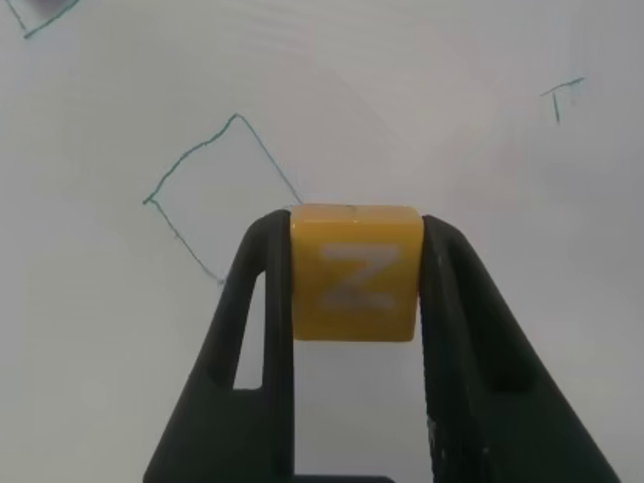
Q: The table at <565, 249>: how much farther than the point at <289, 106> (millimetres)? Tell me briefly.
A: Close to 34mm.
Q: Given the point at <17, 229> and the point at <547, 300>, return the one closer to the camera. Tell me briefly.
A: The point at <17, 229>, by the look of it.
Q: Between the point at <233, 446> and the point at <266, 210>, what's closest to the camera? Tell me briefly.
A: The point at <233, 446>, I think.
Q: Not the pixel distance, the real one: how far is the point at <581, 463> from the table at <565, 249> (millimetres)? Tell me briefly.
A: The distance is about 172mm.
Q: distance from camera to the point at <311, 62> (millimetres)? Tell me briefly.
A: Close to 184mm.
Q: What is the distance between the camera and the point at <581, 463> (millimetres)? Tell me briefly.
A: Looks like 69mm.
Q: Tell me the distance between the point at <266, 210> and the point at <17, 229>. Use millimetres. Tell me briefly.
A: It's about 94mm.
